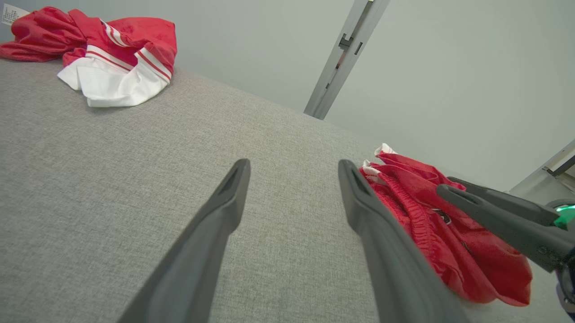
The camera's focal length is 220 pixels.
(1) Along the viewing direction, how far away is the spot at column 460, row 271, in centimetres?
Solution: About 19.0 centimetres.
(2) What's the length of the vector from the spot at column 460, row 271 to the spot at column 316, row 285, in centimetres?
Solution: About 13.3 centimetres.
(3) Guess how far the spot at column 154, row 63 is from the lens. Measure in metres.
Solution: About 0.278 metres.
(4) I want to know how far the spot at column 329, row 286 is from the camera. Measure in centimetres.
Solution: About 17.8 centimetres.
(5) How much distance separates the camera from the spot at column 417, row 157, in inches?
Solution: About 33.4 inches.
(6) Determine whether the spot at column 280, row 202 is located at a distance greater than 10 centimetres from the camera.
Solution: Yes.
